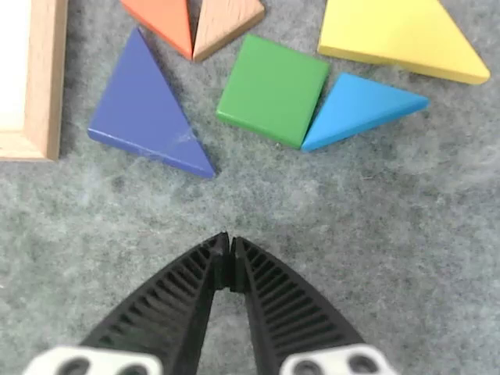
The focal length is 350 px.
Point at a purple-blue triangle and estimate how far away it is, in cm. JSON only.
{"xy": [148, 113], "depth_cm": 13.0}
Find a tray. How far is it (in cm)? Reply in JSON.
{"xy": [39, 94], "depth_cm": 13.0}
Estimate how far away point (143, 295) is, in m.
0.094
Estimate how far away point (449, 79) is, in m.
0.142
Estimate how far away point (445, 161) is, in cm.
13.9
